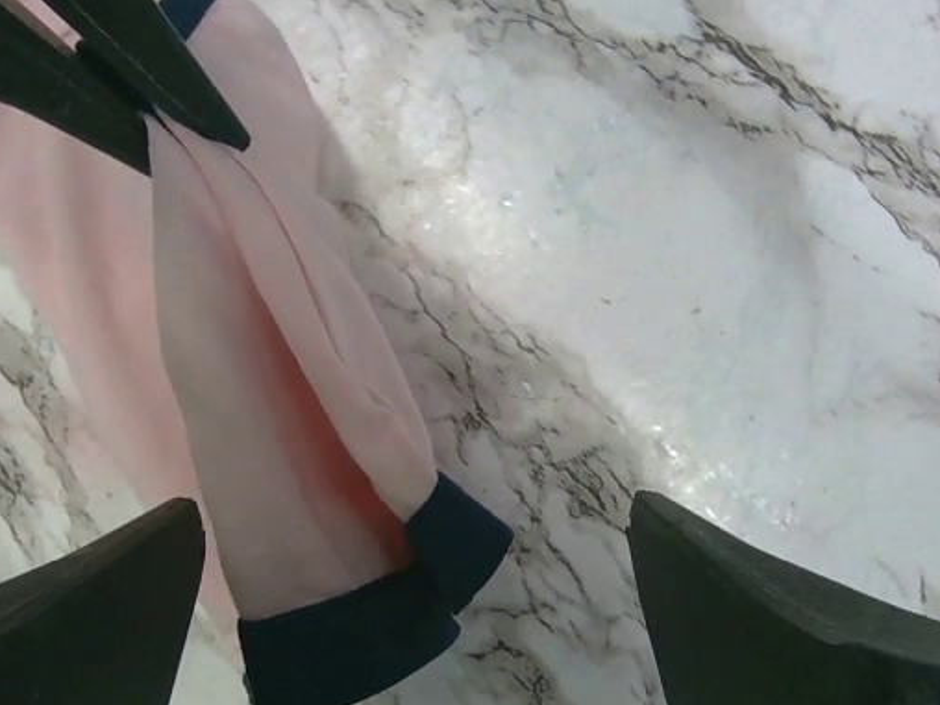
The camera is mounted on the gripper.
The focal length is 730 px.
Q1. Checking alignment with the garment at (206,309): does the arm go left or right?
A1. Left.

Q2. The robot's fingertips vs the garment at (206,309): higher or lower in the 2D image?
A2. Lower.

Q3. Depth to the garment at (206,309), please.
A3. 119 mm.

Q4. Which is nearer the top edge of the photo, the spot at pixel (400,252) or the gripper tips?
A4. The spot at pixel (400,252).

